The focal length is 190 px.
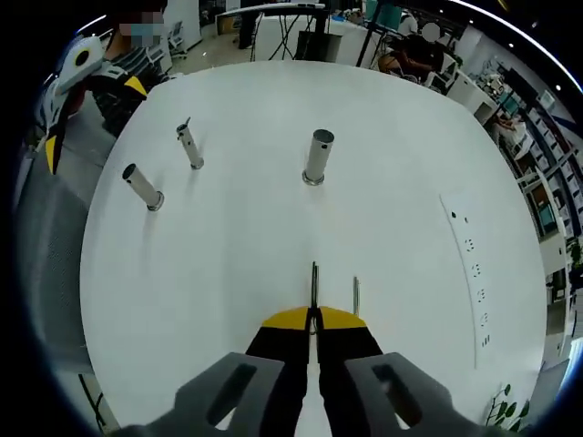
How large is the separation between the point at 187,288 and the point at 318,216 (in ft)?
0.500

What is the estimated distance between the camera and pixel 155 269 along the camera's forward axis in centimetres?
15.4

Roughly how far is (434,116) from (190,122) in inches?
21.29

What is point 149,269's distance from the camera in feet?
0.502

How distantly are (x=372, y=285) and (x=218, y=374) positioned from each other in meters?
0.165

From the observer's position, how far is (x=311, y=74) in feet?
1.118

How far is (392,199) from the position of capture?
22.2 centimetres

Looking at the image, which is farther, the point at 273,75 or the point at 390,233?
the point at 273,75

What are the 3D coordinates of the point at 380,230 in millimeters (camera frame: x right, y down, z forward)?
(84, 9, 203)

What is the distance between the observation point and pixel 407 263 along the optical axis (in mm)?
191

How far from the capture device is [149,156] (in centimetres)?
20.9

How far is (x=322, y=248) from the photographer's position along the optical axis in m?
0.188

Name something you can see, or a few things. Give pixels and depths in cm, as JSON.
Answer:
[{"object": "loose cotter pin", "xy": [356, 293], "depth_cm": 17.2}]

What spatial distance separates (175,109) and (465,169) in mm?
589

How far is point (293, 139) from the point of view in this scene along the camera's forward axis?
0.242 m

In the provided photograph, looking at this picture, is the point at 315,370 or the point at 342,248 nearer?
the point at 315,370

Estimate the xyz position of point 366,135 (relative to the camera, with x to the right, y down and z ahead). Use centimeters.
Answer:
(9.6, -13.6, 26.6)
